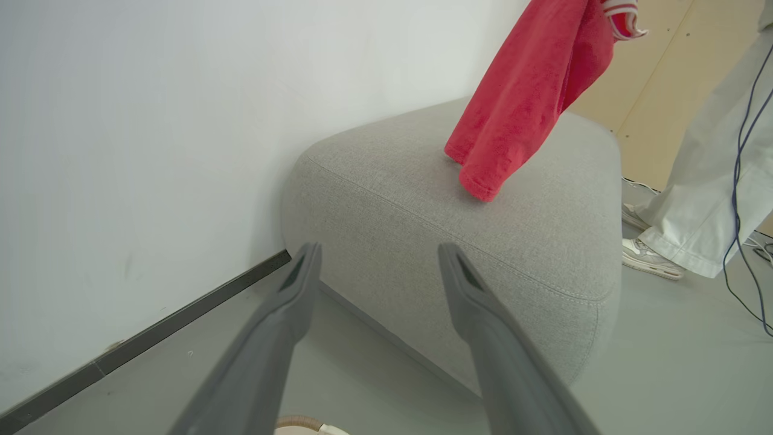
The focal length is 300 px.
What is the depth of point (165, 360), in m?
0.506
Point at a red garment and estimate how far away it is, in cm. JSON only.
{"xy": [525, 90], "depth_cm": 32.4}
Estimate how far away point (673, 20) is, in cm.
137.5
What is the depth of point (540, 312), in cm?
33.8
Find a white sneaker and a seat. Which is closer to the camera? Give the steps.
White sneaker: at (648, 257), depth ~ 94.4 cm
Seat: at (423, 199), depth ~ 41.4 cm
Compare the depths: 41.4 < 94.4
Closer to the camera: seat
